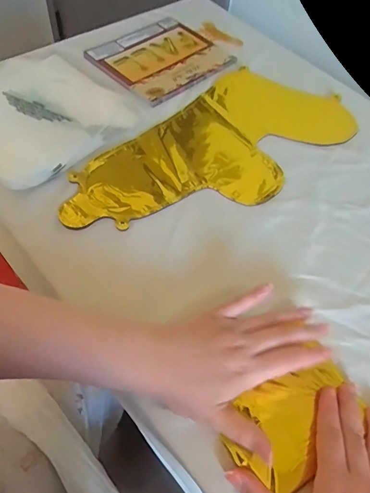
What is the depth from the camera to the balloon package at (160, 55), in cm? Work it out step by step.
Edges: (84, 52), (236, 60)
True size across the line of sight ≈ 25.2 cm
Size in pixels = √((236 − 84)² + (60 − 52)²) = 152 px
Focal length ≈ 380 px
Distance = focal length × true size ÷ size in pixels = 380 × 25.2 ÷ 152 = 63.0 cm
